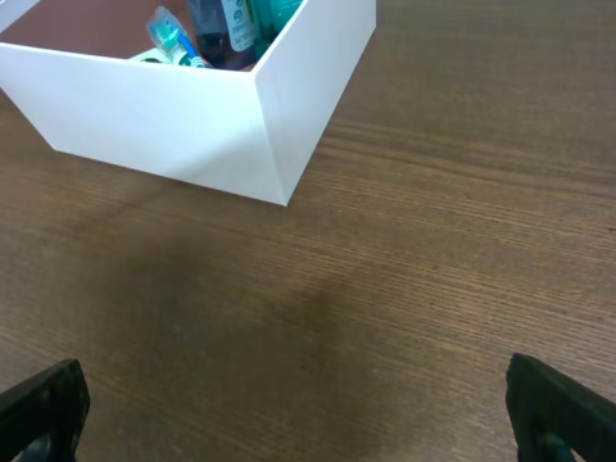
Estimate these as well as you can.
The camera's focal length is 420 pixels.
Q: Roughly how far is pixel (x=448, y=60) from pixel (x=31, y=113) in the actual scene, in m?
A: 0.294 m
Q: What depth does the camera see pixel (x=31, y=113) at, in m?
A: 0.268 m
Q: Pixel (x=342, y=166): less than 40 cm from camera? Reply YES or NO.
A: YES
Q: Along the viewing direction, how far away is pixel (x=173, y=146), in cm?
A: 23.8 cm
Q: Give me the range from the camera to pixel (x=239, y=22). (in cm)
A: 28.3 cm
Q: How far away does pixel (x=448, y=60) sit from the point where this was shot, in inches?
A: 12.1 in
